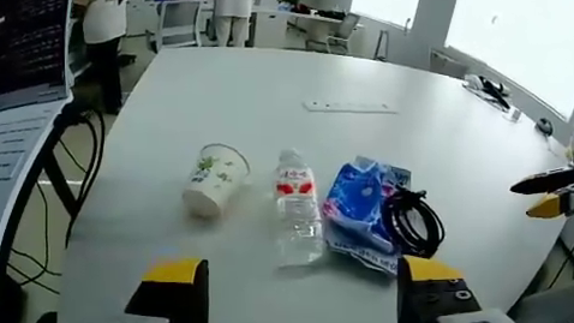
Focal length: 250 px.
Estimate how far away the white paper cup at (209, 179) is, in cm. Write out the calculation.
Actual size ≈ 5.6 cm
Endpoints: (192, 172), (236, 190)
Size in pixels = √((236 − 192)² + (190 − 172)²) = 48 px
Distance = focal length × actual size ÷ size in pixels = 250 × 5.6 ÷ 48 = 29.2 cm
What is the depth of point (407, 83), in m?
1.01
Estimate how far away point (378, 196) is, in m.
0.33
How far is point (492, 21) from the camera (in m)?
1.89
